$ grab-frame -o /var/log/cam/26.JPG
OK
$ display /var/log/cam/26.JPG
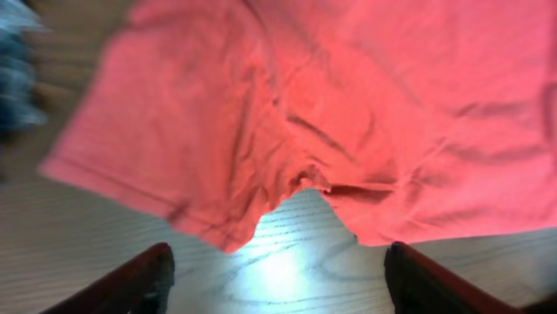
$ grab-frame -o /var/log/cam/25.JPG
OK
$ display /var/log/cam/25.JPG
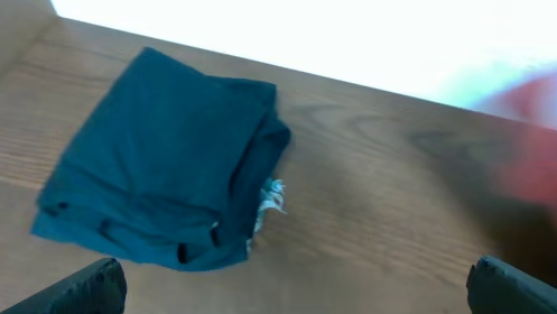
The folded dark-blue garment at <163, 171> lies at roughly 17 inches from the camera.
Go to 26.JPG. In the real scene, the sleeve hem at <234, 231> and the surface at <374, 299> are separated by 8 inches, point to point.
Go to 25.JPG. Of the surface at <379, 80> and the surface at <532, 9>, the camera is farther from the surface at <379, 80>.
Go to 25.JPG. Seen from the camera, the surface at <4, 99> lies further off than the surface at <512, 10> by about 5 inches.
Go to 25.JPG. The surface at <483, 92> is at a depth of 25 inches.
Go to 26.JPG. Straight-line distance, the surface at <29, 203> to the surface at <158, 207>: 4 inches.
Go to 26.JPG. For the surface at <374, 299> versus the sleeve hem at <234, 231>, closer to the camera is the sleeve hem at <234, 231>.
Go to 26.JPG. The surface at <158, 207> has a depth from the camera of 10 inches.
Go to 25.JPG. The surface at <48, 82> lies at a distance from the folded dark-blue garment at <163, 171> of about 14 inches.
